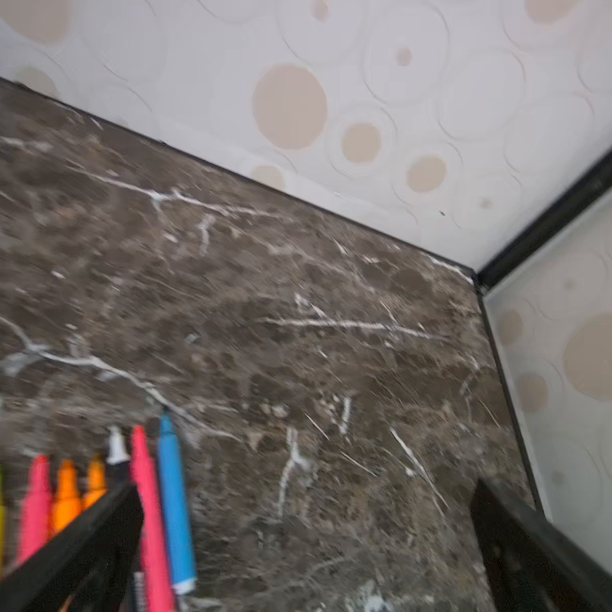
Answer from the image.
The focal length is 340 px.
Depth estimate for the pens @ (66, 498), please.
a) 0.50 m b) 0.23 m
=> b) 0.23 m
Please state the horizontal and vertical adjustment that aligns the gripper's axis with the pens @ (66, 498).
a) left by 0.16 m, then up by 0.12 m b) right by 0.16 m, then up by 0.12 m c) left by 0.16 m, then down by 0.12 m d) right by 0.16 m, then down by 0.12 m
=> c) left by 0.16 m, then down by 0.12 m
